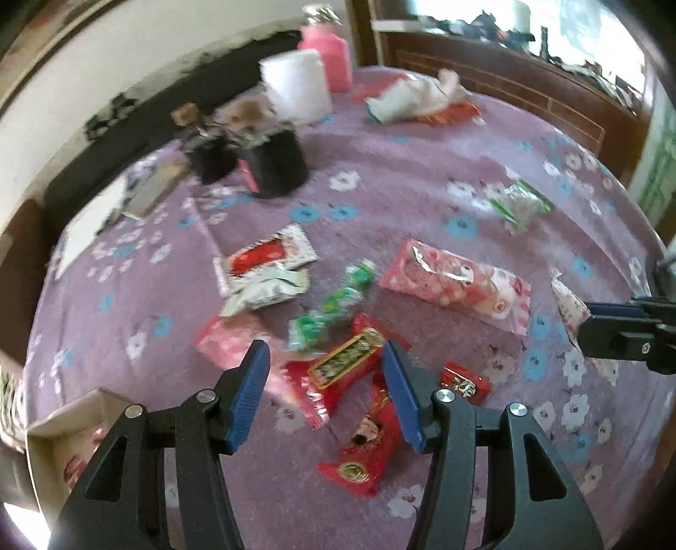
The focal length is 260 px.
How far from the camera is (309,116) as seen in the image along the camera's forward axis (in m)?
0.31

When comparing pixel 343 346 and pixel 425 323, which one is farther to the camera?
pixel 425 323

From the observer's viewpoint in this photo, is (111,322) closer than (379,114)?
Yes

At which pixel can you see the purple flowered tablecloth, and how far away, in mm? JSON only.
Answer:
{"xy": [422, 186], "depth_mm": 204}

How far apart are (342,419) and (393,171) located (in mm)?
203

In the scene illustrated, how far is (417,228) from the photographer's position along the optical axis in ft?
0.60

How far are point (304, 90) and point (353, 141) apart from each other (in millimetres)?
125

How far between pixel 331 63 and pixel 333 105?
96 mm

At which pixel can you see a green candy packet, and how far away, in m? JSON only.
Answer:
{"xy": [338, 305], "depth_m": 0.146}

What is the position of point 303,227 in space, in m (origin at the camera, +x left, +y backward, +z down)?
(0.017, -0.202, -0.039)

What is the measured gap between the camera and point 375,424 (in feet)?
0.34

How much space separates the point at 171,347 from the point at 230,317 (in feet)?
0.20

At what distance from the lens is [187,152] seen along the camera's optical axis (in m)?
0.24

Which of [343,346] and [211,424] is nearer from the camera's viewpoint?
[211,424]

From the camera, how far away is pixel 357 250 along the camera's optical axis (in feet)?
0.59

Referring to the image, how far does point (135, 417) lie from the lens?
56 millimetres

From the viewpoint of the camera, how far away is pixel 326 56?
319 mm

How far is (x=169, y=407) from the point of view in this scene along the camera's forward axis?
0.14 metres

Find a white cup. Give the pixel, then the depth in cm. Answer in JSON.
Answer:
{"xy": [295, 88], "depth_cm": 27.4}

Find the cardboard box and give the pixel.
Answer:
(55,427)

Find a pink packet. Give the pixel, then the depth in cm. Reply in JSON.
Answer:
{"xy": [456, 283], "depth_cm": 13.5}

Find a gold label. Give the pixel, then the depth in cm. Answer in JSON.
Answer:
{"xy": [338, 372], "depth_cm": 11.6}

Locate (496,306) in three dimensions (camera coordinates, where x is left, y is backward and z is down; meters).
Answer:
(-0.097, -0.124, 0.017)
